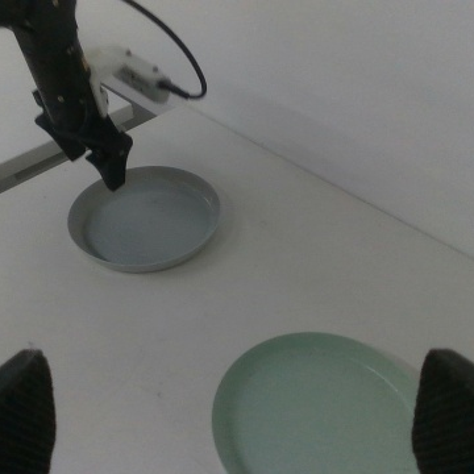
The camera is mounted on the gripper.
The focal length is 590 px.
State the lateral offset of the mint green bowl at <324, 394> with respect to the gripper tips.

Estimate: 9.9 cm to the right.

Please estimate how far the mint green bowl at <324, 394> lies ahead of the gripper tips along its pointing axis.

35.4 cm from the fingertips.

